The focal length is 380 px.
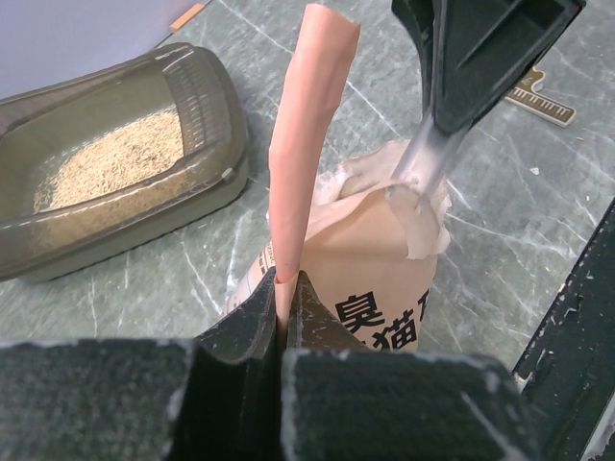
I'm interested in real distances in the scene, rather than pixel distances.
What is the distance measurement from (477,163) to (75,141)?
56.1 cm

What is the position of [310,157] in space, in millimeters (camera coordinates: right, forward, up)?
(1, 90, 18)

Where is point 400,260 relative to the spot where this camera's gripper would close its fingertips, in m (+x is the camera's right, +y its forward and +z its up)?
(0.048, 0.019, 0.005)

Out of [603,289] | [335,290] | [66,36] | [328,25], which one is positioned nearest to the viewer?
[328,25]

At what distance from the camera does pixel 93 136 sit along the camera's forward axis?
56.4 centimetres

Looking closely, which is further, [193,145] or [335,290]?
[193,145]

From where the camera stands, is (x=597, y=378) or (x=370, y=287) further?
(x=597, y=378)

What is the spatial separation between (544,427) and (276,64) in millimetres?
545

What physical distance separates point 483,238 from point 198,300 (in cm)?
30.1

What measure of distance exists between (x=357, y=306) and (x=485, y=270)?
0.235 metres

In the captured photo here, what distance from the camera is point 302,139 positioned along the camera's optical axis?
0.280ft

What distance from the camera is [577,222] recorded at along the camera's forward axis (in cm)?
35.6

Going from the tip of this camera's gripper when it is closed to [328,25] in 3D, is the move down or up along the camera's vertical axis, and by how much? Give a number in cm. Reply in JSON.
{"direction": "up", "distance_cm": 5.9}

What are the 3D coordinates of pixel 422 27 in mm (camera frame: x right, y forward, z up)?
(73, 236, 130)

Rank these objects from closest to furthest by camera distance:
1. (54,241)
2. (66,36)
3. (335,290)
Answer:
1. (335,290)
2. (54,241)
3. (66,36)

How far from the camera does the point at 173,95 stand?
1.539 feet

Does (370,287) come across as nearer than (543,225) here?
Yes

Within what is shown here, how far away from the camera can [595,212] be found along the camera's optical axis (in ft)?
1.170

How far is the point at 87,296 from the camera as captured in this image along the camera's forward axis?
44.0cm

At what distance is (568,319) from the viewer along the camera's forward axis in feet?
1.042

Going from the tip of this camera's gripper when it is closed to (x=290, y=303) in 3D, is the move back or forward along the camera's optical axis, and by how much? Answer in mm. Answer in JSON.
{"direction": "back", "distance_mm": 42}

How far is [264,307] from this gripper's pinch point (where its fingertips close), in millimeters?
49

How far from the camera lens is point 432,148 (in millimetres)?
203

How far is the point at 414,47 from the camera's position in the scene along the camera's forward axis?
20.49 inches

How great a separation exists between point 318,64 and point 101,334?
1.411 feet

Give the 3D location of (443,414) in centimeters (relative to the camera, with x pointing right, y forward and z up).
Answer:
(1.1, 3.1, -1.5)

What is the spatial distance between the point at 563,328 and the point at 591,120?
242 millimetres
